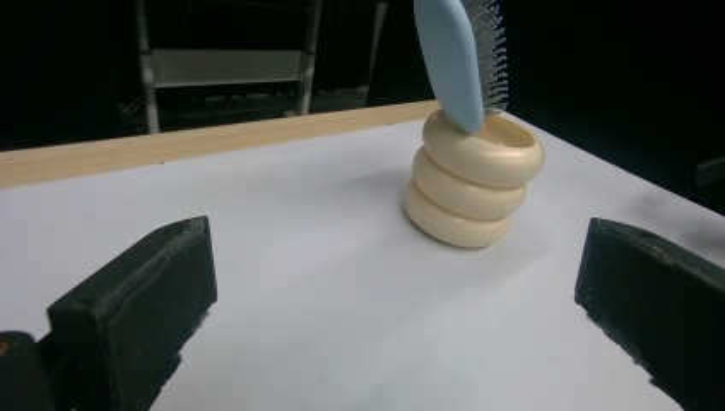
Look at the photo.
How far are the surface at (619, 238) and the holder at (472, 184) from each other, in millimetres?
approx. 222 millimeters
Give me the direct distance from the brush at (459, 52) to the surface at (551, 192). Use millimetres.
approx. 305 millimeters
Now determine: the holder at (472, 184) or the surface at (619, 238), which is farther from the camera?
the holder at (472, 184)
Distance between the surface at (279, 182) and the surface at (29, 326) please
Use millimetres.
approx. 206 millimeters
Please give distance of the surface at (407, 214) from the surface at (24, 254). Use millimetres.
approx. 288 millimeters
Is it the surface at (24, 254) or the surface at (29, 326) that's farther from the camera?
the surface at (24, 254)
